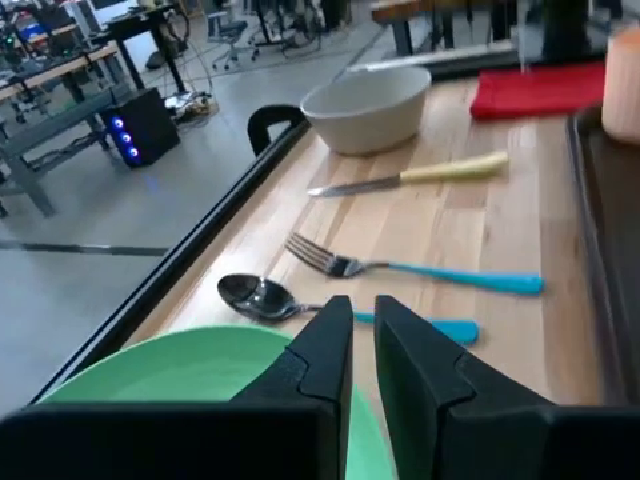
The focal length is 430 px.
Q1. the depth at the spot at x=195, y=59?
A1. 17.2 feet

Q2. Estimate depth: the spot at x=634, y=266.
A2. 0.9 feet

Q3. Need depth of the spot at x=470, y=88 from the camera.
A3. 2.1 feet

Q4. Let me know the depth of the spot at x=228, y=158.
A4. 10.3 feet

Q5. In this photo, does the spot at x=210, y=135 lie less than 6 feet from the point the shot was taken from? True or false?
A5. false

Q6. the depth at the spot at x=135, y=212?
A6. 9.0 feet

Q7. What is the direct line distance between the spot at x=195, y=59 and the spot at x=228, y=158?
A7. 9.1 feet

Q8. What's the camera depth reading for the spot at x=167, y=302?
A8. 1.3 feet

